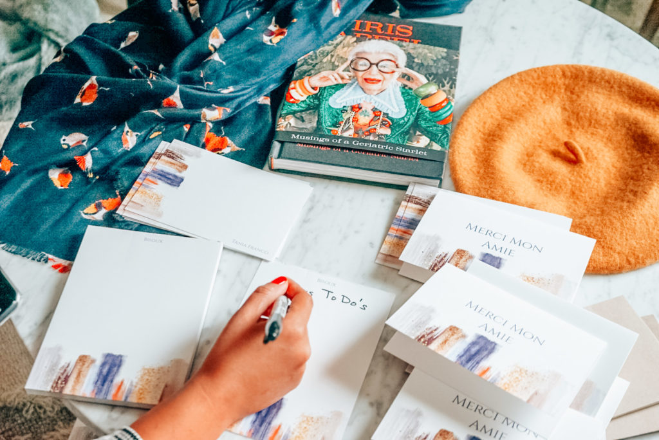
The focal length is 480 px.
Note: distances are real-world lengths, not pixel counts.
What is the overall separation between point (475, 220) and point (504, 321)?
18cm

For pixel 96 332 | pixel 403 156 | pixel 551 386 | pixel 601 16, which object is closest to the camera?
pixel 551 386

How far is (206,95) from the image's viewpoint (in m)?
0.80

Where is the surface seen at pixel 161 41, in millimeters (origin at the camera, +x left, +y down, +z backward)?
(320, -341, -916)

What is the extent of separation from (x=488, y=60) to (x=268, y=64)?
1.34 feet

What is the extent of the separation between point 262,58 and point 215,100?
12cm

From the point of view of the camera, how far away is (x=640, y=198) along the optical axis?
2.30 feet

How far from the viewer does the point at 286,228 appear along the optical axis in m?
0.71

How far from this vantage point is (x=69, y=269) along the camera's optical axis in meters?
0.67

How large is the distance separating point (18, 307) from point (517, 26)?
3.18ft

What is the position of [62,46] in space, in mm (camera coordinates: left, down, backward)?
(531, -345, -956)

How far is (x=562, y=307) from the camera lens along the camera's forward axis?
0.56 metres

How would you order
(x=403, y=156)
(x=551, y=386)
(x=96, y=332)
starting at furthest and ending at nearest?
(x=403, y=156), (x=96, y=332), (x=551, y=386)

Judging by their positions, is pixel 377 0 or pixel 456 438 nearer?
pixel 456 438

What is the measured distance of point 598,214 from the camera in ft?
2.30

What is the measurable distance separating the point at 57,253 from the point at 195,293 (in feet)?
0.72

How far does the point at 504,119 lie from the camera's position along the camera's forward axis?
0.80 metres

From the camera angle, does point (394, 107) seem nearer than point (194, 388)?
No

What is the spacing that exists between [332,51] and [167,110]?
306 mm

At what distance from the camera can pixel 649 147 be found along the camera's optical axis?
75 cm

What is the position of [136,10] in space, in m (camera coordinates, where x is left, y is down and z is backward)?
(0.38, -0.42, -0.95)

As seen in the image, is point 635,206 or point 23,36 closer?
point 635,206

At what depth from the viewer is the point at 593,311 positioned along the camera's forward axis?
636 millimetres
